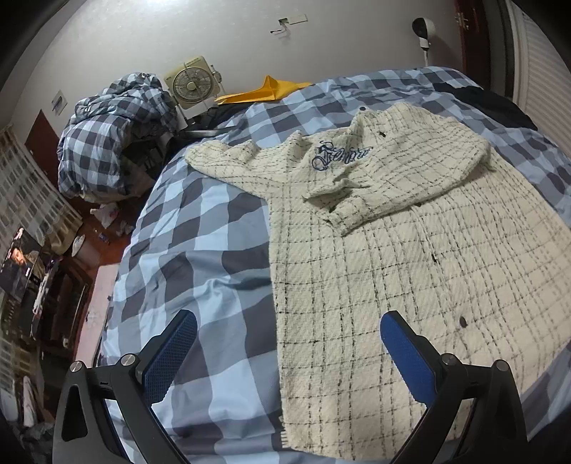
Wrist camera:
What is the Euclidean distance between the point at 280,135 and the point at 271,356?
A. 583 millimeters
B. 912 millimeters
A
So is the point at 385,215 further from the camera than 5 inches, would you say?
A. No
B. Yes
B
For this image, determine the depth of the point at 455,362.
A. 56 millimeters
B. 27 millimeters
A
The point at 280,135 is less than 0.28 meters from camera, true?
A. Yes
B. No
B
